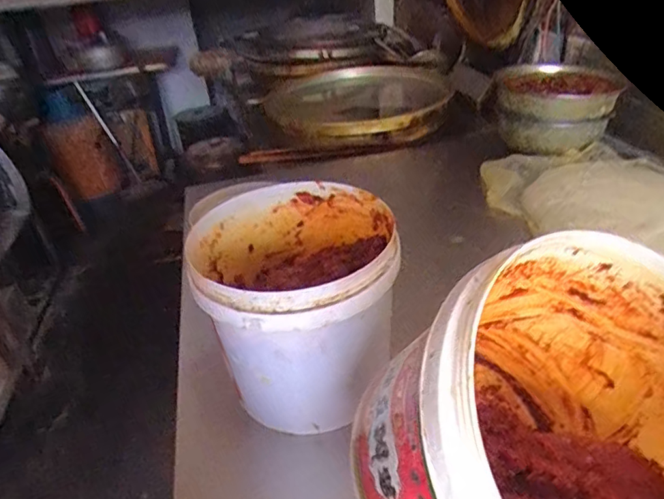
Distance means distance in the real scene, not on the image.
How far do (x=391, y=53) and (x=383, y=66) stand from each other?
0.08 m

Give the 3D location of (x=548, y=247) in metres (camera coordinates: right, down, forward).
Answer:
(0.145, -0.001, 0.340)

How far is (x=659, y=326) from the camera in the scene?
1.266 feet

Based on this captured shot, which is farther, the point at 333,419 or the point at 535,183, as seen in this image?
the point at 535,183

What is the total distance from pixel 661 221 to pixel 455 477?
801mm

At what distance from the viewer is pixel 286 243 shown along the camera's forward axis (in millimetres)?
701

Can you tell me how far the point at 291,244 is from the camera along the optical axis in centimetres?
70.4

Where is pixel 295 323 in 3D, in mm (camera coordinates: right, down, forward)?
(-35, 70, 477)

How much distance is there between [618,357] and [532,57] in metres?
1.47

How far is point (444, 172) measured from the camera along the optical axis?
5.533ft

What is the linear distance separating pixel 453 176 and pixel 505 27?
584 millimetres

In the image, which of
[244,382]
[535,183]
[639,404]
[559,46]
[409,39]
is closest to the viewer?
[639,404]

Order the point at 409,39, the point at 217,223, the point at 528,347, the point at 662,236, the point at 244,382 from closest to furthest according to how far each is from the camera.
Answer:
the point at 528,347 → the point at 244,382 → the point at 217,223 → the point at 662,236 → the point at 409,39

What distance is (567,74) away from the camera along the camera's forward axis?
139.0cm

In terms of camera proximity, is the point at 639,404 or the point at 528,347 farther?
the point at 528,347

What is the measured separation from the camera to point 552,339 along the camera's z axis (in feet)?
1.49

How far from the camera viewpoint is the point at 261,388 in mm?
562

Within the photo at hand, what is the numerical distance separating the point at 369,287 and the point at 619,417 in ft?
0.80

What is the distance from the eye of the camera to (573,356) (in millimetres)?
454

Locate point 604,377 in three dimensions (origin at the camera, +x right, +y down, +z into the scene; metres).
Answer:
(0.237, 0.111, 0.438)

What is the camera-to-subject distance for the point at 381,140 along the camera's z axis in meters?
1.58

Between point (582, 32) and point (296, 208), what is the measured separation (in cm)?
118.6

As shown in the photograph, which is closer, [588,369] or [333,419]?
[588,369]
